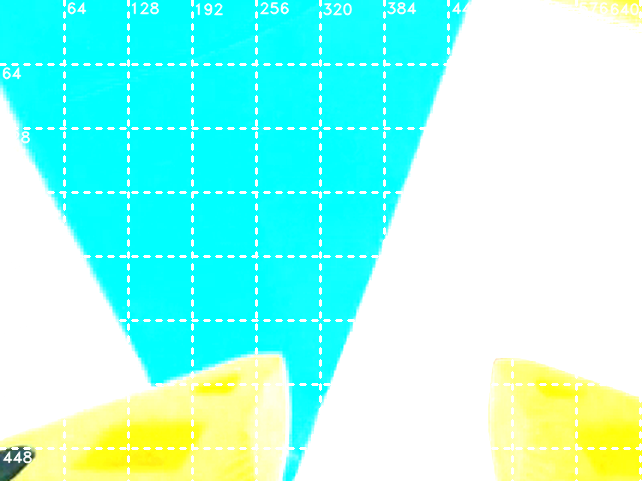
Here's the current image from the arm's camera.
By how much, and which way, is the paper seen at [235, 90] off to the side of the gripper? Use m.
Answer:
left 0.033
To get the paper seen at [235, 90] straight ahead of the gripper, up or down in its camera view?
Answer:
up
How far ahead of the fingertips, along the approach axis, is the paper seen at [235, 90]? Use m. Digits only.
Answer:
0.059
